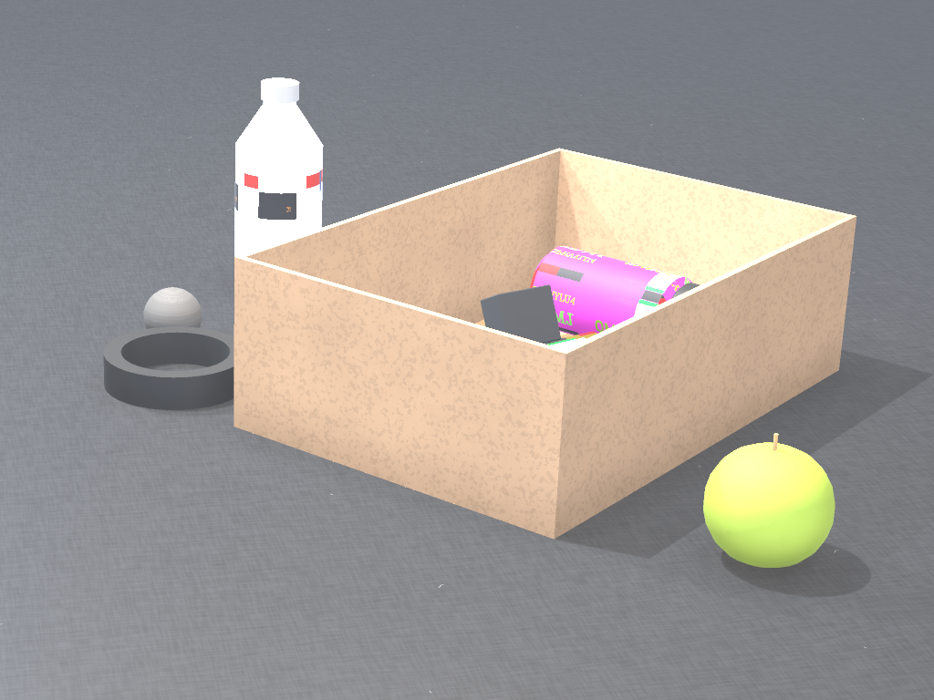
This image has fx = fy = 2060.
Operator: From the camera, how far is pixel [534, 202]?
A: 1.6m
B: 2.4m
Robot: A: 1.6m
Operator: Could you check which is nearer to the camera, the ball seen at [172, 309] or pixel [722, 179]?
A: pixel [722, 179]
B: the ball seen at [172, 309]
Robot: B: the ball seen at [172, 309]
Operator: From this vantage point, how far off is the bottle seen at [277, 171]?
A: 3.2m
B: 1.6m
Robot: B: 1.6m
